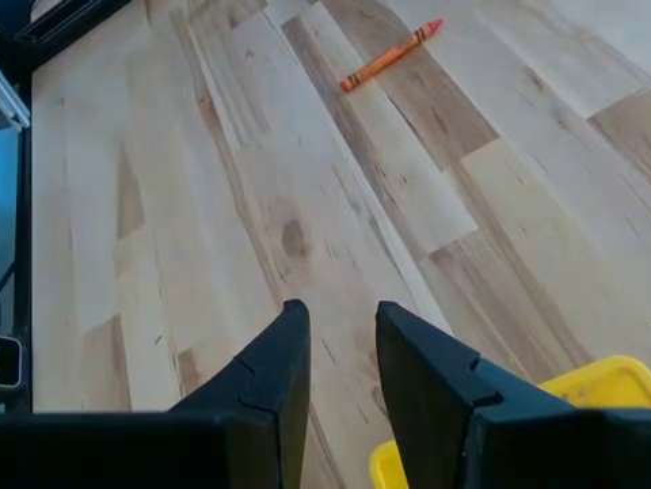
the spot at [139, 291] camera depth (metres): 0.35
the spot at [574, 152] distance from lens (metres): 0.27
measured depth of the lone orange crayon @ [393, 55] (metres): 0.35
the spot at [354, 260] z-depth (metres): 0.29
